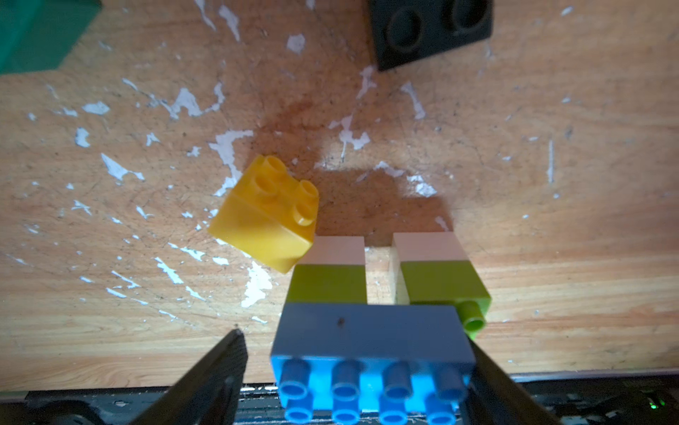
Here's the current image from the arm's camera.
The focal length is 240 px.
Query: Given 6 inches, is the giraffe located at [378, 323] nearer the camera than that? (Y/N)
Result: Y
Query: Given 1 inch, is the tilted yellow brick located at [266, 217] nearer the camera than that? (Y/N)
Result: N
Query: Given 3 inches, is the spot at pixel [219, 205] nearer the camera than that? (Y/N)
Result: N
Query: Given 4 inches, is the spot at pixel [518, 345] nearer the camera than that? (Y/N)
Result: N
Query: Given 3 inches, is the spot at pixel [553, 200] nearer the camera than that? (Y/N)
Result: N
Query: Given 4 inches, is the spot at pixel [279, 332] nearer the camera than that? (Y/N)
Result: Y
